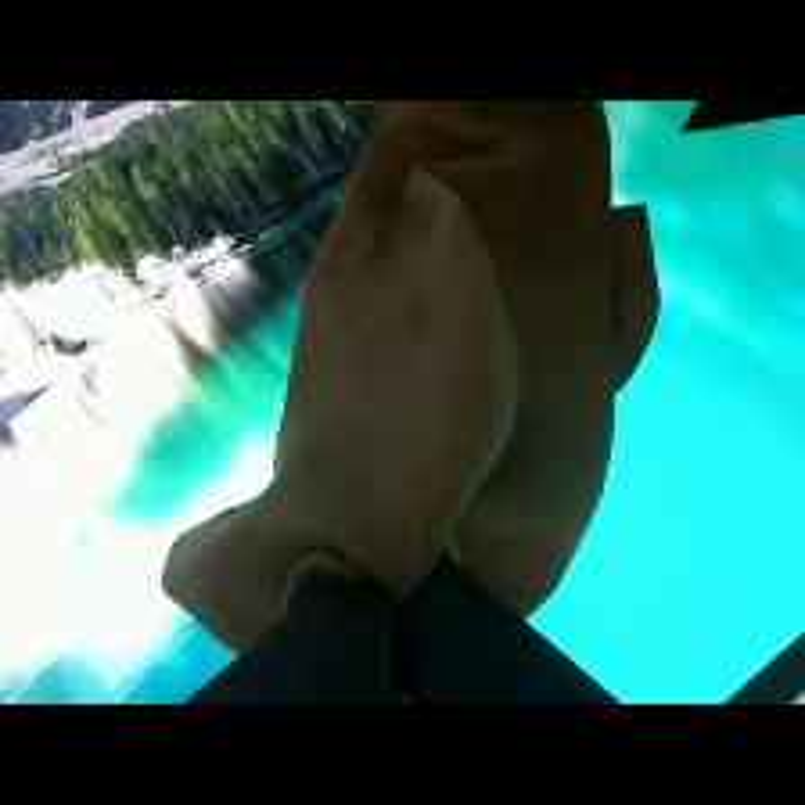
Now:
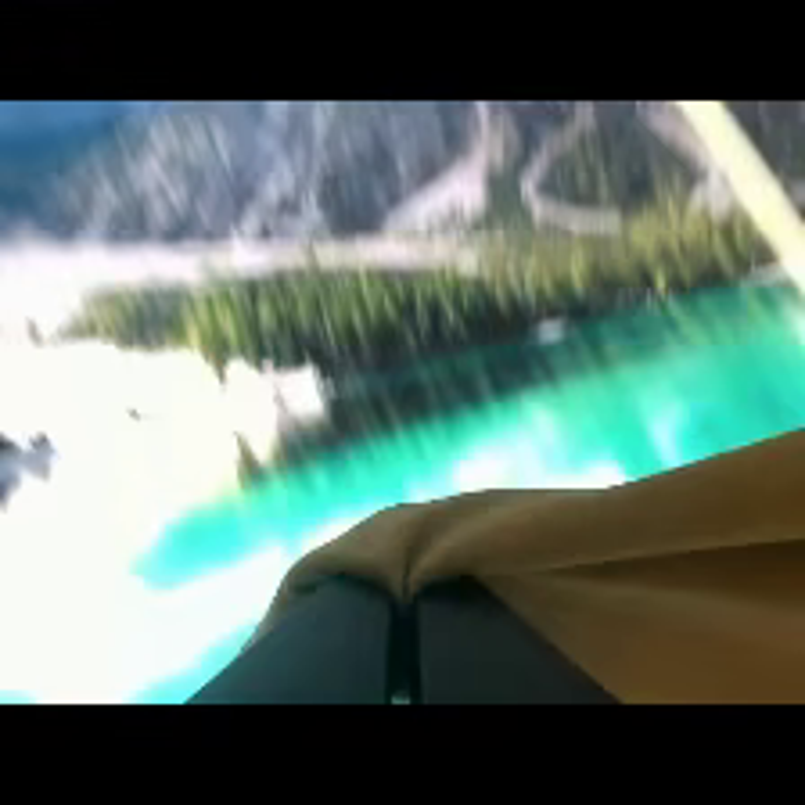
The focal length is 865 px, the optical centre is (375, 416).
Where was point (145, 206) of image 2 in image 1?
out of view
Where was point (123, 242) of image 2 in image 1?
out of view
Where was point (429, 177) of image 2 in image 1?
out of view
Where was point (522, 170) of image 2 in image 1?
out of view
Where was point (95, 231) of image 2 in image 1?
out of view
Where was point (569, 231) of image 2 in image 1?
out of view
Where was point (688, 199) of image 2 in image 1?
out of view
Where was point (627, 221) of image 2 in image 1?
out of view
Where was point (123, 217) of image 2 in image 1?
out of view
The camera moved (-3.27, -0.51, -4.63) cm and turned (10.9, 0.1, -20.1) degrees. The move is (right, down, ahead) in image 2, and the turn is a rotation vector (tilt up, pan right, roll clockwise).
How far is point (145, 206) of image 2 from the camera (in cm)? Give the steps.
Same point in image 1: out of view, so can't triangulate
Depth by eye ~ 63.8 cm
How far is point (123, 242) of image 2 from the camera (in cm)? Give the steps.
Same point in image 1: out of view, so can't triangulate
Depth by eye ~ 62.4 cm
